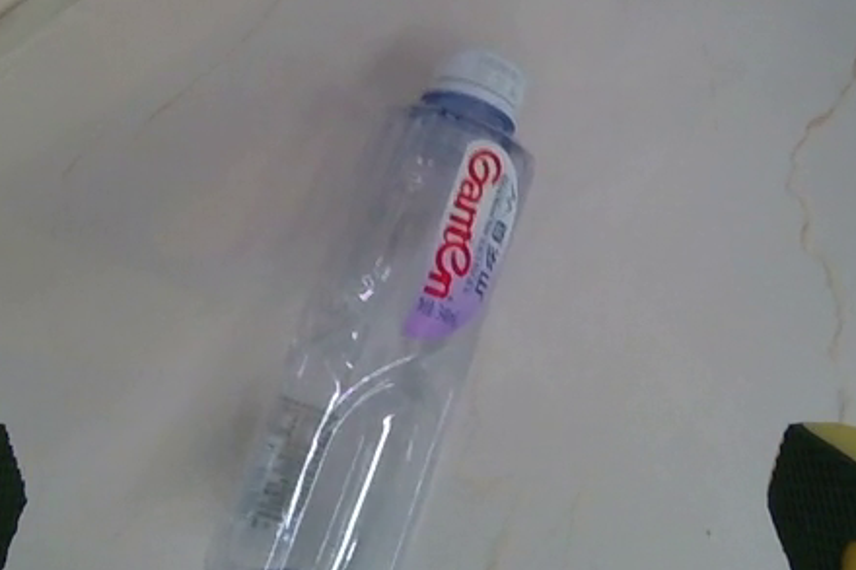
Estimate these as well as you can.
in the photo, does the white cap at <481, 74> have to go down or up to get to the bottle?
Down.

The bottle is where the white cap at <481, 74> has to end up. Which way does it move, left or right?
Left.

